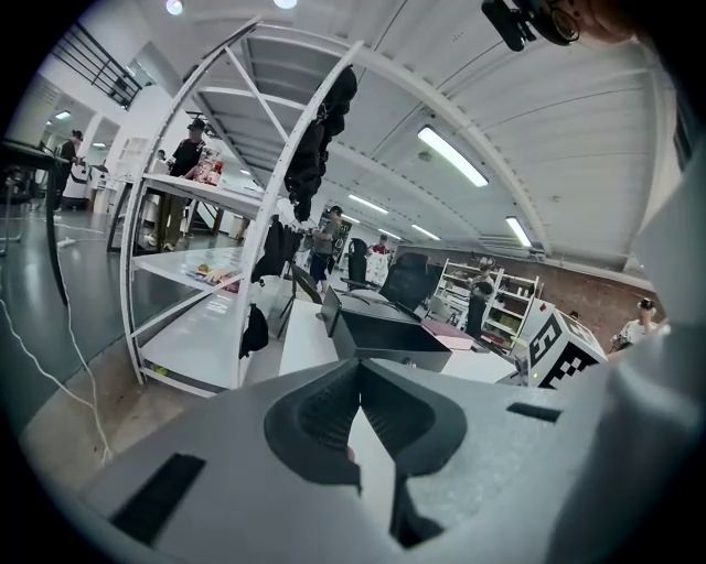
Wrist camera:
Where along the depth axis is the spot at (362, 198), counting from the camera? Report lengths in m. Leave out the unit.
4.30
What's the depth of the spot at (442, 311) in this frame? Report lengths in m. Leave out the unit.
2.53
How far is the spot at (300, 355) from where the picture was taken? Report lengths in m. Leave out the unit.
0.25
